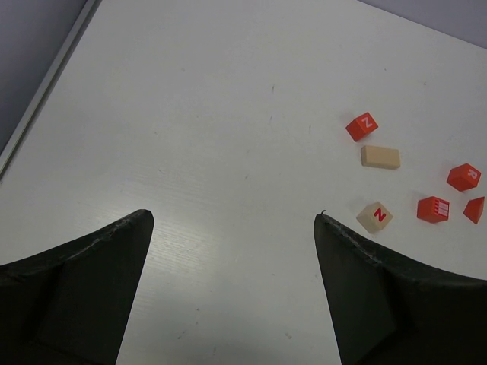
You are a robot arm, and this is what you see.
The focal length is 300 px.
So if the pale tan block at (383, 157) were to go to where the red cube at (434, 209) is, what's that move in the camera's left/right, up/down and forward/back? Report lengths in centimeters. right 6.3 cm, down 7.8 cm and back 2.7 cm
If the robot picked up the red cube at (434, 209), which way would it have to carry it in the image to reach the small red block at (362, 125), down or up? up
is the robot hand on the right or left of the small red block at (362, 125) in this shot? left
